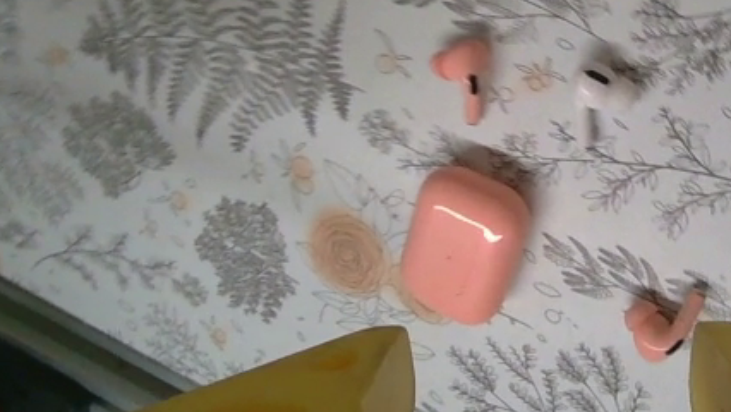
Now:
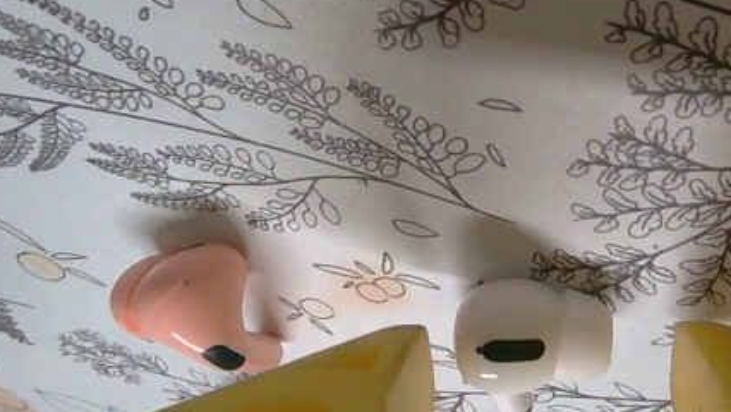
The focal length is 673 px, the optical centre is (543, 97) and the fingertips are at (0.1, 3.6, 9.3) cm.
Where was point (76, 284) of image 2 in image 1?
[396, 76]
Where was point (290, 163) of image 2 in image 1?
[526, 7]
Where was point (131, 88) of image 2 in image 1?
out of view
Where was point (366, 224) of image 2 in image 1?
[546, 41]
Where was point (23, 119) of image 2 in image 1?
out of view
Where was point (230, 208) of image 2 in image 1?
[491, 29]
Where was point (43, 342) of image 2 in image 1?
[353, 119]
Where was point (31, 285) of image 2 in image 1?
[372, 77]
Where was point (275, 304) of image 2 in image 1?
[487, 91]
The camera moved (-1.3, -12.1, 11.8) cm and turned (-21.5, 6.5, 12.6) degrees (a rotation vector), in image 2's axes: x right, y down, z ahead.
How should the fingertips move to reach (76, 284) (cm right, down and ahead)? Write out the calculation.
Match in image 1: (396, 76)
Lens distortion: small
Without the rotation = (396, 76) rotated by (21.5, -6.5, -12.6) degrees = (267, -149)
Parallax in y = -149 − 284 = -433 px
Pixels from centre = -149 − 97 = -246 px
Depth = (focal length × move down − pixels from centre × move ahead) ÷ parallax = (673 × (-12.1) − (-246) × 11.8) ÷ (-433) = (-8143.3 − (-2902.8)) ÷ (-433) = -5240.5 ÷ (-433) = 12.1 cm
Right of the camera = (x − centre x) × depth ÷ focal length = (76 − 543) × 12.1 ÷ 673 = -8.4 cm
Down from the camera = (y − centre y) × depth ÷ focal length = (284 − 97) × 12.1 ÷ 673 = 3.4 cm
Offset = (right, down, depth) − fingertips = (-8.4, 3.4, 12.1) − (0.1, 3.6, 9.3) = (-8.5, -0.2, 2.8) cm
Between the fingers? no
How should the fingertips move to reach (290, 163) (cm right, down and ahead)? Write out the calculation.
Match in image 1: (526, 7)
Lens distortion: small
Without the rotation = (526, 7) rotated by (21.5, -6.5, -12.6) degrees = (388, -262)
Parallax in y = -262 − 163 = -425 px
Pixels from centre = -262 − 97 = -359 px
Depth = (focal length × move down − pixels from centre × move ahead) ÷ parallax = (673 × (-12.1) − (-359) × 11.8) ÷ (-425) = (-8143.3 − (-4236.2)) ÷ (-425) = -3907.1 ÷ (-425) = 9.2 cm
Right of the camera = (x − centre x) × depth ÷ focal length = (290 − 543) × 9.2 ÷ 673 = -3.5 cm
Down from the camera = (y − centre y) × depth ÷ focal length = (163 − 97) × 9.2 ÷ 673 = 0.9 cm
Offset = (right, down, depth) − fingertips = (-3.5, 0.9, 9.2) − (0.1, 3.6, 9.3) = (-3.6, -2.7, -0.1) cm
Between the fingers? no
